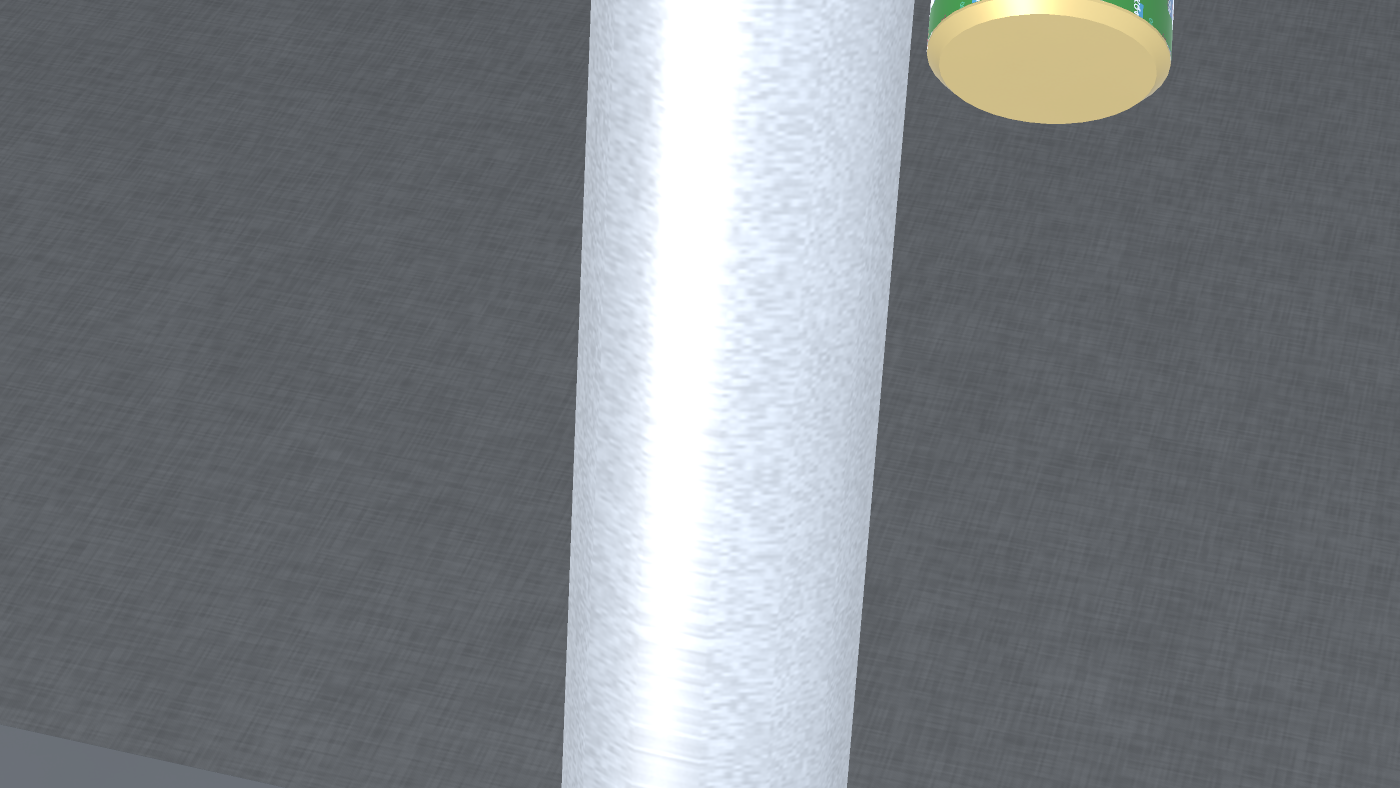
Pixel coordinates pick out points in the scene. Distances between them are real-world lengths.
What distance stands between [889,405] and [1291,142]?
499mm

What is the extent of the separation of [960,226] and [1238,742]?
1.974 ft

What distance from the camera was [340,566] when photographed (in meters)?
2.176

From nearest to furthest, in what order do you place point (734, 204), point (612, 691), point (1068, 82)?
point (734, 204) → point (612, 691) → point (1068, 82)

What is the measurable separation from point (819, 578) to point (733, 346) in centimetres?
4.6

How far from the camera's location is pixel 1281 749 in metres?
2.041

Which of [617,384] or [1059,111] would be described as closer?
[617,384]

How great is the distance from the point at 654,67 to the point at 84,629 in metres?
1.727

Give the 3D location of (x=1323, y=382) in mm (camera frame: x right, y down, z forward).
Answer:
(464, -9, 2350)

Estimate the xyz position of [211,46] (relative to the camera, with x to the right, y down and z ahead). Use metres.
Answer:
(-0.419, -0.298, 2.713)

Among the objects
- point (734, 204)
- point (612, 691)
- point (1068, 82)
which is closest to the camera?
point (734, 204)

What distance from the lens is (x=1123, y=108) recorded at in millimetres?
977

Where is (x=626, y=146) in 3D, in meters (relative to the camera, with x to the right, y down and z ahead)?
(-0.011, -0.037, 0.466)

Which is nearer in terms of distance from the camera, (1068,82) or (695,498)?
(695,498)

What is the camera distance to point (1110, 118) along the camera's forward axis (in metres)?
2.634

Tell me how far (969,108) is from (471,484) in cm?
63.3

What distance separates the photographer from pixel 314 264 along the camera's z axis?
8.067 feet

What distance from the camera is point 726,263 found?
46.5 cm

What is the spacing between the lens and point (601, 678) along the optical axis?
0.508 m

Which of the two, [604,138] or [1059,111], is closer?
[604,138]

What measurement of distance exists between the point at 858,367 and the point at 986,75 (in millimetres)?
497

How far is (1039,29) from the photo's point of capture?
3.082 feet

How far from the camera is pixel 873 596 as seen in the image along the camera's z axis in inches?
84.86
